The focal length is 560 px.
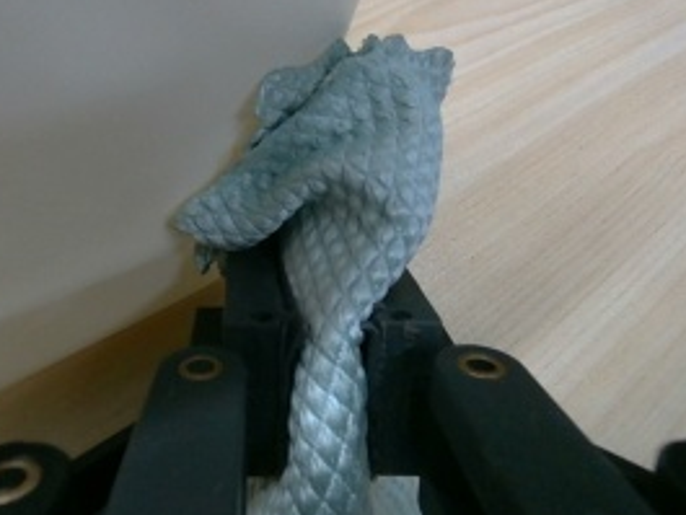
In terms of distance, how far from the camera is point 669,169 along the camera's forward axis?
0.20 metres

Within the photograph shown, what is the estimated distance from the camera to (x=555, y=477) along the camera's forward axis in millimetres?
56

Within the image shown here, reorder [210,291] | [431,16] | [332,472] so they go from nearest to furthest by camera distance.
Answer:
[332,472], [210,291], [431,16]

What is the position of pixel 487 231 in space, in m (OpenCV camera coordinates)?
(0.039, -0.007, 0.163)

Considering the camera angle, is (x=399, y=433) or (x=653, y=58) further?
(x=653, y=58)

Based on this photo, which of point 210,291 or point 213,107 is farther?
point 210,291

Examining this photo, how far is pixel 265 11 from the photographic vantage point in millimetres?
74

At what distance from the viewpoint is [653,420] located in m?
0.14

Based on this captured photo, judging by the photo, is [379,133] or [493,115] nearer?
[379,133]

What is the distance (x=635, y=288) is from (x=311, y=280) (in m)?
0.12

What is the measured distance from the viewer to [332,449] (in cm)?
7.6

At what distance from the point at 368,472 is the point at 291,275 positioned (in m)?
0.03

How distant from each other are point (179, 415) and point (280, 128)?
0.05 m

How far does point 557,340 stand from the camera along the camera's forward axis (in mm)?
150

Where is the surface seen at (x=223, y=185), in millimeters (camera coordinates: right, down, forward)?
(-20, -12, 91)

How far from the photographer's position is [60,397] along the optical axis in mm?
114

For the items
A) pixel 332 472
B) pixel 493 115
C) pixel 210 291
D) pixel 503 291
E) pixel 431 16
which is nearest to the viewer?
pixel 332 472

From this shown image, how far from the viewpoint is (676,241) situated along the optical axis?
0.18 meters

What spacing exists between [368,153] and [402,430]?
0.131 ft

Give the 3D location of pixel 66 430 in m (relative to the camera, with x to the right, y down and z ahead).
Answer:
(-0.057, 0.036, 0.110)

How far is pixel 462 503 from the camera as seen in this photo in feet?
0.21
